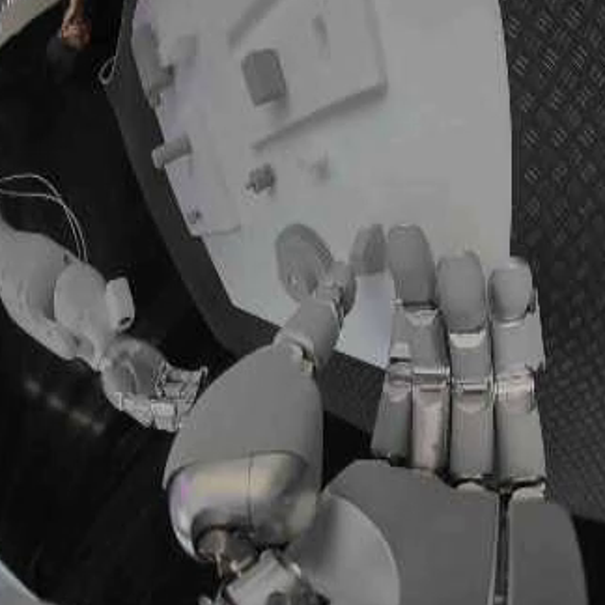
[request] Quick one: depth of the gear at x=301, y=260? Tell me briefly.
[reply] The camera sees the gear at x=301, y=260 at a depth of 18.6 cm.
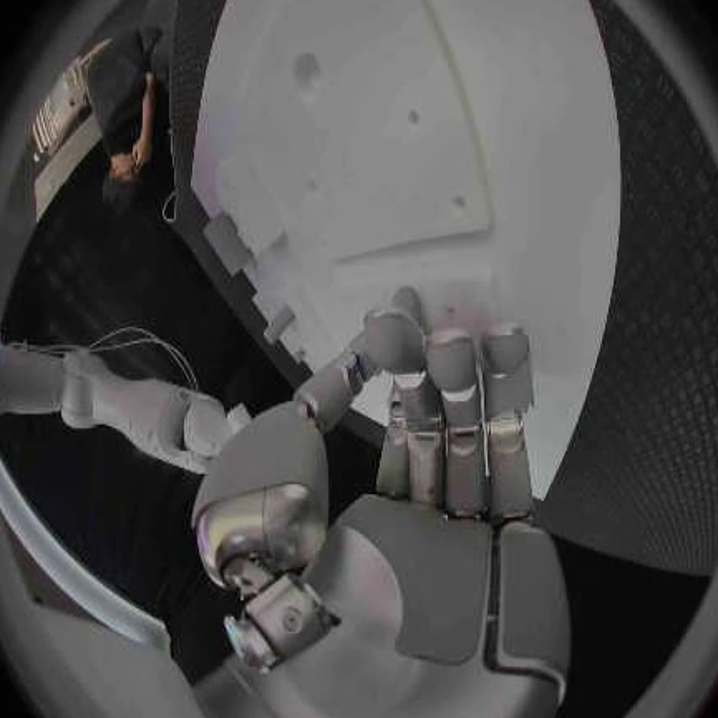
[request] Quick one: depth of the board at x=470, y=135? Tell me briefly.
[reply] The camera sees the board at x=470, y=135 at a depth of 5.7 cm.
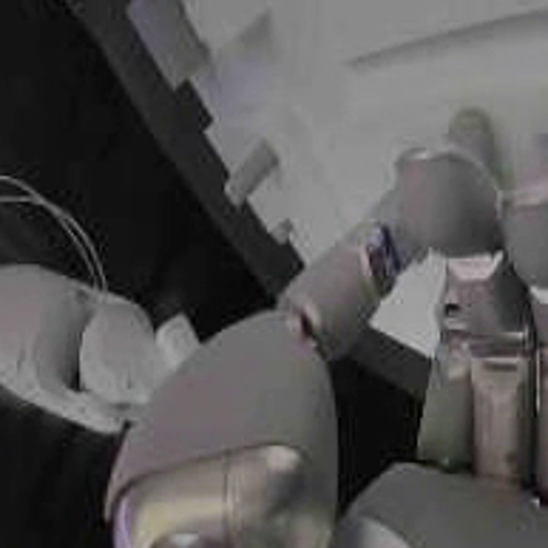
[request] Quick one: depth of the spot at x=396, y=55? Tell me briefly.
[reply] The camera sees the spot at x=396, y=55 at a depth of 13.2 cm.
